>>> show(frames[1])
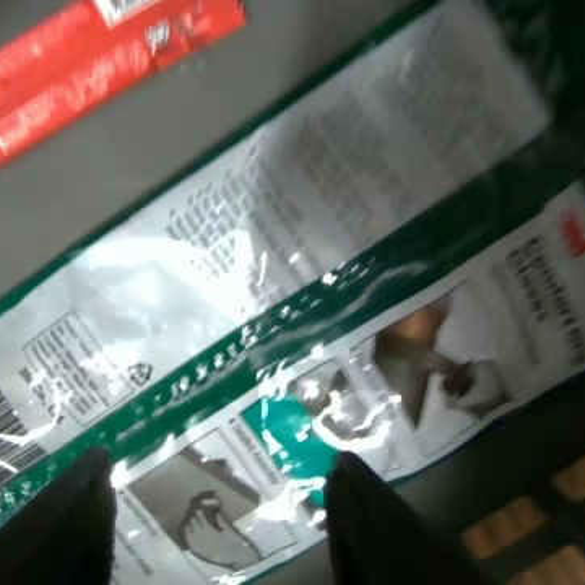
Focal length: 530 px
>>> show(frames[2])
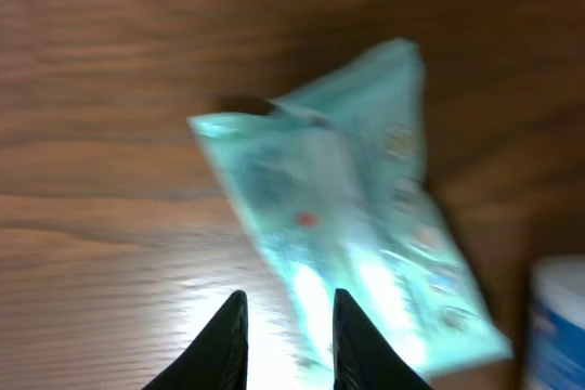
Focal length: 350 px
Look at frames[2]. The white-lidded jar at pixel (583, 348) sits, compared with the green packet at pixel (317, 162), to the right in the photo.
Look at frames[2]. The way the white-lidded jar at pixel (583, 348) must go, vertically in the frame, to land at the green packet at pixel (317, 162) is up.
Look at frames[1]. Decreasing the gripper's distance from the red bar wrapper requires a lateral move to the left.
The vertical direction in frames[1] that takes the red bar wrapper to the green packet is down.
